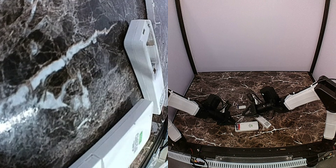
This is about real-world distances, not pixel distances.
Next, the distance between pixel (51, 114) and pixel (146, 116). About 11.7cm, straight-line.
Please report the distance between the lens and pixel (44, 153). Maybe 8.5cm.
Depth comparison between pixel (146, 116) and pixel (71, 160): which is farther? I think pixel (146, 116).
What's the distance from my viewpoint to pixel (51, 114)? Close to 8.7cm.
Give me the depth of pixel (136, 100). The depth is 19.1cm.
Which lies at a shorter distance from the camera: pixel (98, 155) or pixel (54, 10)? The nearer one is pixel (54, 10).
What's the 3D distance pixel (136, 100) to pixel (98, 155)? The distance is about 10.0cm.
